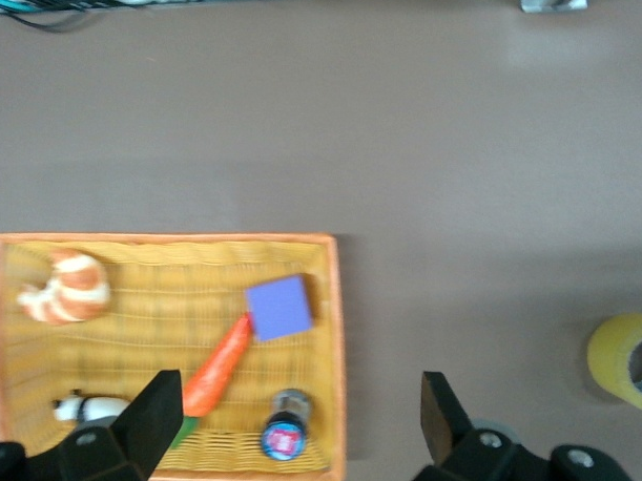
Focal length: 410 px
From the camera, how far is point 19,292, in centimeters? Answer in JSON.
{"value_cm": 48.4}
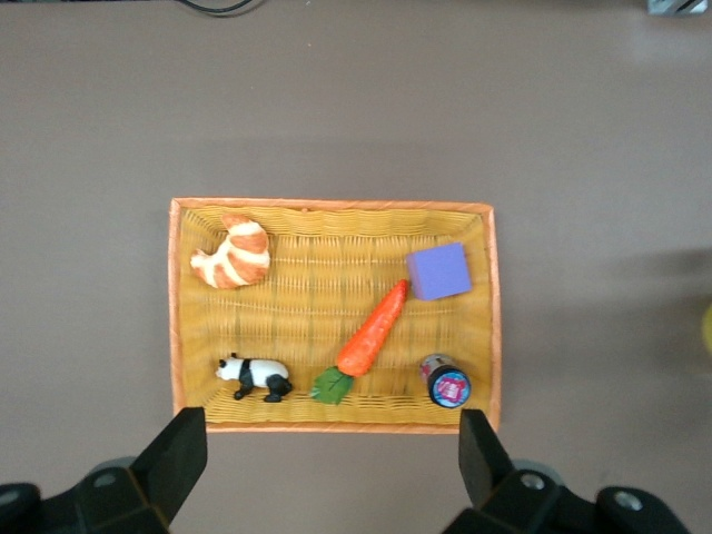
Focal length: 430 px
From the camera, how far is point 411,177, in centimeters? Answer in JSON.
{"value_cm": 58.9}
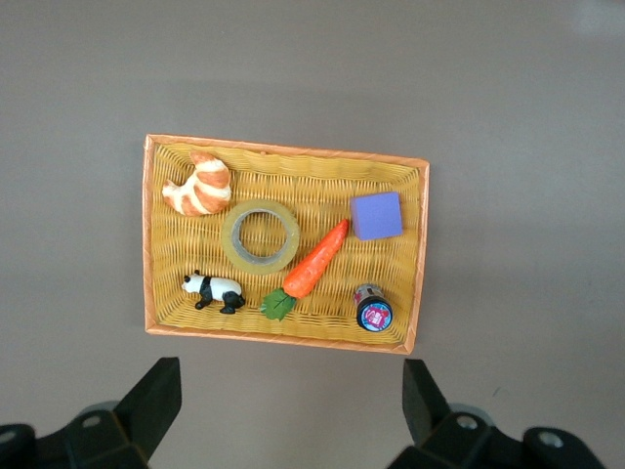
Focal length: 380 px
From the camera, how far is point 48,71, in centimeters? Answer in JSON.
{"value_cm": 55.9}
